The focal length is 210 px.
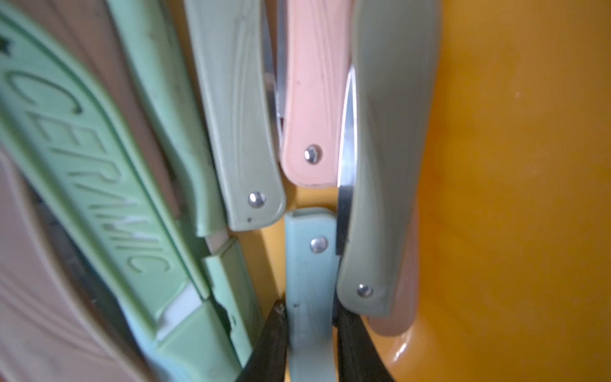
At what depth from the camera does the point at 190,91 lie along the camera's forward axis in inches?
2.39

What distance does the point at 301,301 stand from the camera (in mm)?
79

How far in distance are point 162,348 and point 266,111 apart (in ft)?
0.250

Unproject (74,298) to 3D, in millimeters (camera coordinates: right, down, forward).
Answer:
(-66, 29, 61)

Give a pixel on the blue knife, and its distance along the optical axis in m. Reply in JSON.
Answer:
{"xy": [309, 281], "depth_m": 0.078}

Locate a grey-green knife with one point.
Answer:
(379, 198)

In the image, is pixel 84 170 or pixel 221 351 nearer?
pixel 84 170

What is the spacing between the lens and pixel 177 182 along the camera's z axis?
0.064 meters

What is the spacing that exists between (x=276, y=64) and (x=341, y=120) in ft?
0.077

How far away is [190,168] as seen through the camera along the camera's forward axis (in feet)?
0.204

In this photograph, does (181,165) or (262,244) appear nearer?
(181,165)

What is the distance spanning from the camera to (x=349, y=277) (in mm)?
73

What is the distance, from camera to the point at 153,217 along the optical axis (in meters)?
0.057

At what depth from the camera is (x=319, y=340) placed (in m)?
0.082

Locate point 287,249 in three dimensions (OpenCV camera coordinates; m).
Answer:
(-0.007, 0.020, 0.076)

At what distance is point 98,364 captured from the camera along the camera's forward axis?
0.213ft

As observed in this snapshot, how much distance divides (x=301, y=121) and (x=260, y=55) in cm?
1.9

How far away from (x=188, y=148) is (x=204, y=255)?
0.031m
